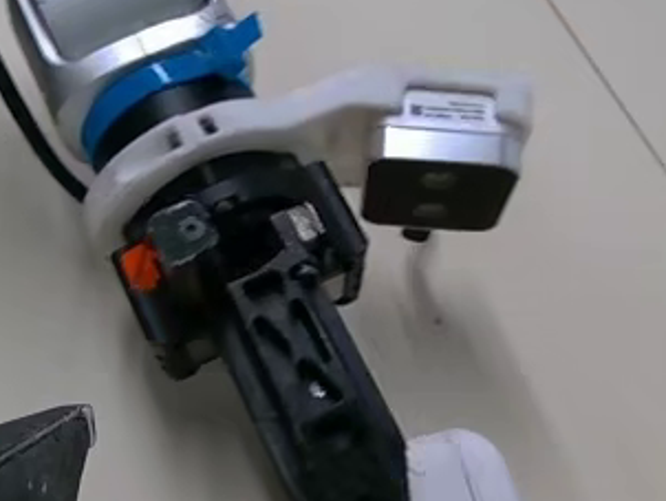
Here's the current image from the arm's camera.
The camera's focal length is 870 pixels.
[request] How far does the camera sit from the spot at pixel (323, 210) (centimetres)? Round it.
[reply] ~22 cm
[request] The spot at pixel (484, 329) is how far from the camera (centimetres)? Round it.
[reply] ~30 cm
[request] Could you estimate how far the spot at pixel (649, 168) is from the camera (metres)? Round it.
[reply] ~0.41 m
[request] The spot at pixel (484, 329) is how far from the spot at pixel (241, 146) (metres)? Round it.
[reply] ~0.12 m
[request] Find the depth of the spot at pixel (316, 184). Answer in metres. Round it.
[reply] ~0.23 m
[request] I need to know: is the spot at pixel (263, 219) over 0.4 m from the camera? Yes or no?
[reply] no
